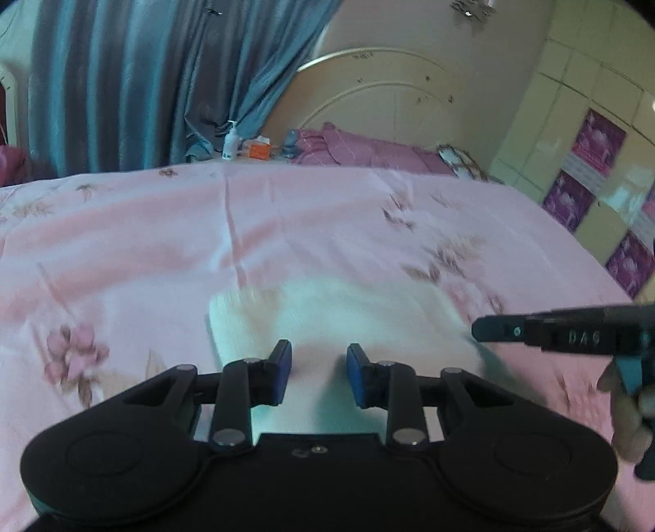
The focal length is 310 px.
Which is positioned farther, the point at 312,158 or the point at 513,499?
the point at 312,158

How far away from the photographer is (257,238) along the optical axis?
27.9cm

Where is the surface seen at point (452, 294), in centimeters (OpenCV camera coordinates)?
(14.3, 1.8, 31.0)

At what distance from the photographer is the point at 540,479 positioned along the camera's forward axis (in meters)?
0.039

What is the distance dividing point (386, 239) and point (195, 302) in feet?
0.756

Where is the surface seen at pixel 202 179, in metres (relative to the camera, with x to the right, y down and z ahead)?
(-0.137, -0.115, 0.323)

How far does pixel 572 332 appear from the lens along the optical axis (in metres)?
0.117

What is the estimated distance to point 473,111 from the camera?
5.852ft

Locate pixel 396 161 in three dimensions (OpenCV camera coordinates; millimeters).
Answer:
(409, -622, 1513)

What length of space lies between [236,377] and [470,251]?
0.390m

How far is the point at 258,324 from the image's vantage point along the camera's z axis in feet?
0.612

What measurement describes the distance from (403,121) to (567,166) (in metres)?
1.481

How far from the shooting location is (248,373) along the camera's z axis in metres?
0.102

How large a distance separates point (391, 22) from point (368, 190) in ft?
4.804

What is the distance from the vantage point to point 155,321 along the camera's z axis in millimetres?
186

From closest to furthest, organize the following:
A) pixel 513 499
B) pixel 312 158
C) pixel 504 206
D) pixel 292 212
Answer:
pixel 513 499 → pixel 292 212 → pixel 504 206 → pixel 312 158

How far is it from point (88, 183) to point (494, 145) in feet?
9.145

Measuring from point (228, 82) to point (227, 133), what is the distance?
9.56 inches

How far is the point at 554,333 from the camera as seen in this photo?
129 mm

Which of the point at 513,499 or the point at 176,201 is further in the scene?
the point at 176,201

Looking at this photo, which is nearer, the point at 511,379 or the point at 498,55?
the point at 511,379

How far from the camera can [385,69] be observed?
4.413 feet

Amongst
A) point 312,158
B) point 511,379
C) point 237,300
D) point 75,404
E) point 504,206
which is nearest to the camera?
point 75,404
